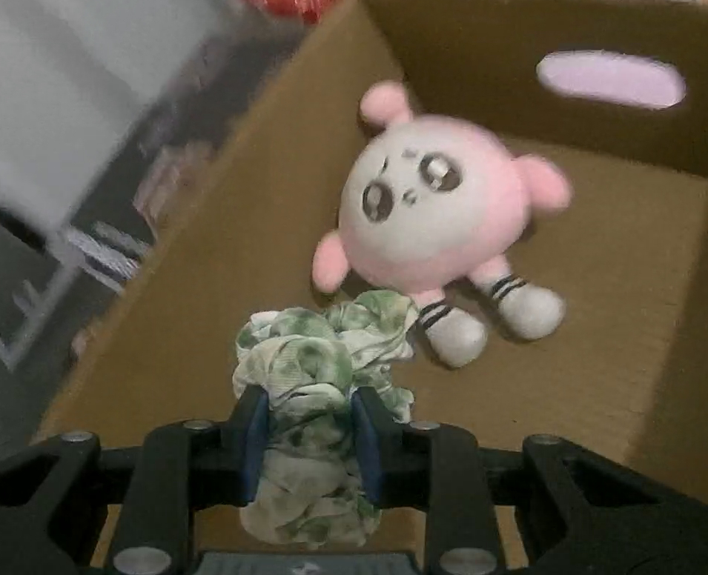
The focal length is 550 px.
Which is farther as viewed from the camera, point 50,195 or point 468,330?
point 50,195

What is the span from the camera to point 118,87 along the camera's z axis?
3.846 ft

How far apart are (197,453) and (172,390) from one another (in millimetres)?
183

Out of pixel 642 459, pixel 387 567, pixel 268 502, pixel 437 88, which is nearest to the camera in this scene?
pixel 387 567

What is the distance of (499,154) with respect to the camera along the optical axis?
0.876 ft

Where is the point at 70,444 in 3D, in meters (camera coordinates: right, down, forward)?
(-0.047, 0.027, 0.082)

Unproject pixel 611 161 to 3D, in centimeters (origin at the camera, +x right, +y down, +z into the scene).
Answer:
(15.7, -7.4, 30.5)

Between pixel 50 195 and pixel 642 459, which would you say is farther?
pixel 50 195

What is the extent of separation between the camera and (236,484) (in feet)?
0.292

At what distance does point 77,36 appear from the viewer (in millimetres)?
1044

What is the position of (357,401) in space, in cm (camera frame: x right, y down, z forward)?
(0.1, 2.6, 12.4)

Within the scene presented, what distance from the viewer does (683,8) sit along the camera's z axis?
194 millimetres

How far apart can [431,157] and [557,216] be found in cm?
9.3

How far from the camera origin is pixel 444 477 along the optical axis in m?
0.080

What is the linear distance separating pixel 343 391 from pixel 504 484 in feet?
0.183

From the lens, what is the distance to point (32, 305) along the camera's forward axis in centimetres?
58.8

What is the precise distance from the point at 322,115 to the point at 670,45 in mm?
186

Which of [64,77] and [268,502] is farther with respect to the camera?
[64,77]

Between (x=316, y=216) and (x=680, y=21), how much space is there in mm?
218

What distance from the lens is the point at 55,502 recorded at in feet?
0.213

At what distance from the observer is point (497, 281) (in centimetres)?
27.9

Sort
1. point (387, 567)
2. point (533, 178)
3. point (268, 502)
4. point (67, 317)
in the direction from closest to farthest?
point (387, 567)
point (268, 502)
point (533, 178)
point (67, 317)

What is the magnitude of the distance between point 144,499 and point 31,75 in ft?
4.007
